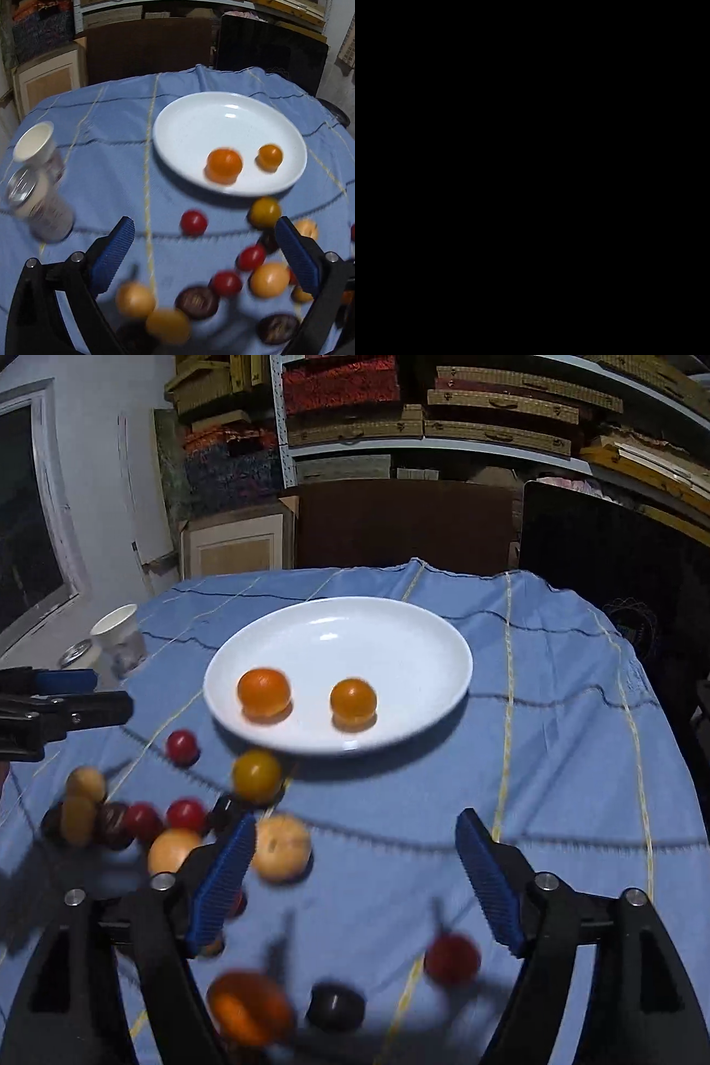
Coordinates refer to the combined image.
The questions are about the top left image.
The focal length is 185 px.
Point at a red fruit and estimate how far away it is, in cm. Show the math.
Pixel: (194, 222)
Endpoints: (179, 223), (207, 223)
Size in the image = 207 - 179 = 28 px
Real size ~ 3.1 cm
Distance from the camera = focal length * real size / size in the image = 185 * 3.1 / 28 = 20.5 cm
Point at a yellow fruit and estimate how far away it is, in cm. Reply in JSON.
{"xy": [265, 211], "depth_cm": 20.0}
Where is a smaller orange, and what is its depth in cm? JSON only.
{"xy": [271, 155], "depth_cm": 25.6}
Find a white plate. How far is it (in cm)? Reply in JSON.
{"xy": [195, 127], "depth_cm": 32.6}
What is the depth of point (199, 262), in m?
0.185
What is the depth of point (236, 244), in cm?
20.4
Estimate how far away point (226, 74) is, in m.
0.518
